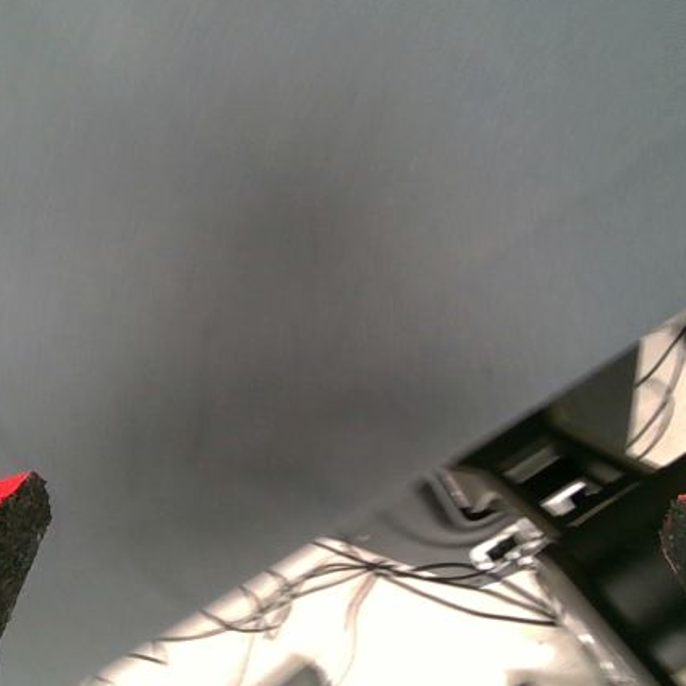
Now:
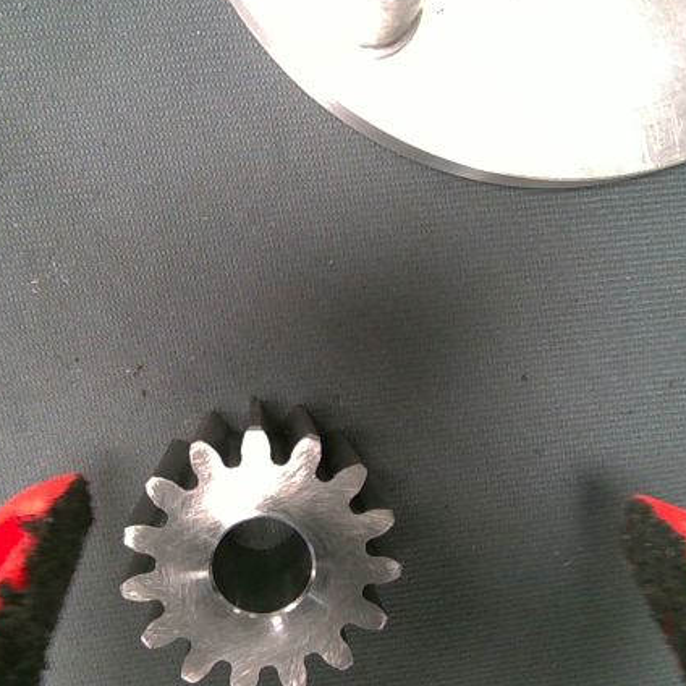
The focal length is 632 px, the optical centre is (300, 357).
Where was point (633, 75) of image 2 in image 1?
out of view
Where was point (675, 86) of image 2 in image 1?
out of view
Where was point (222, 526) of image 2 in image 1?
out of view
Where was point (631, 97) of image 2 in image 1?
out of view
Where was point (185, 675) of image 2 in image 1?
out of view
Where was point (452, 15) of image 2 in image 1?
out of view
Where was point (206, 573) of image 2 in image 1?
out of view
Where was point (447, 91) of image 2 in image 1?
out of view
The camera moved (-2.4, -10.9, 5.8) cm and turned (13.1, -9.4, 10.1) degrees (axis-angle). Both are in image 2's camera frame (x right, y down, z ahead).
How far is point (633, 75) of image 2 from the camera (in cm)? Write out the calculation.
Match in image 1: out of view, so can't triangulate
Depth ~ 10.7 cm
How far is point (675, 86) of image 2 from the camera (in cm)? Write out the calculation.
Match in image 1: out of view, so can't triangulate
Depth ~ 10.8 cm
